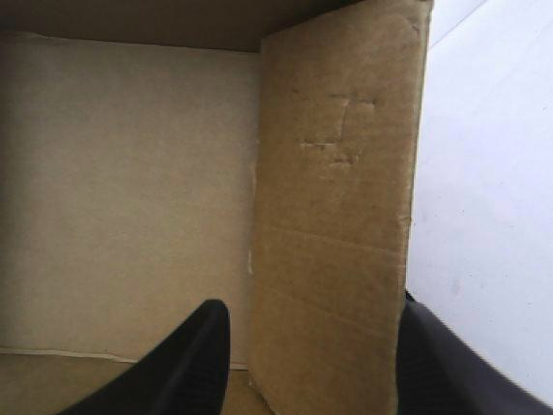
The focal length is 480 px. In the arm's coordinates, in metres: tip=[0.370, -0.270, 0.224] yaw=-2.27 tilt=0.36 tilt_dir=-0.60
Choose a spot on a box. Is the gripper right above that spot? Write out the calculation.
Box: pixel (188, 162)
Going straight down, the gripper lands at: (319, 265)
Offset right in the image ≈ -0.076 m
Offset up in the image ≈ 0.058 m
Image right, in the arm's axes = (cos(yaw), sin(yaw)) = (cos(-2.27), sin(-2.27)) = (-0.644, -0.765)
Image up, in the arm's axes = (-sin(yaw), cos(yaw)) = (0.765, -0.644)
Move = offset right × image right + offset up × image up = -0.076 × (-0.644, -0.765) + 0.058 × (0.765, -0.644) = (0.093, 0.021) m
Goal = tip + move = (0.370, -0.270) + (0.093, 0.021) = (0.463, -0.249) m
Length of the move = √(0.093² + 0.021²) = 0.095 m
Lined up (within 0.02 m)? 0.095 ≥ 0.02, so no
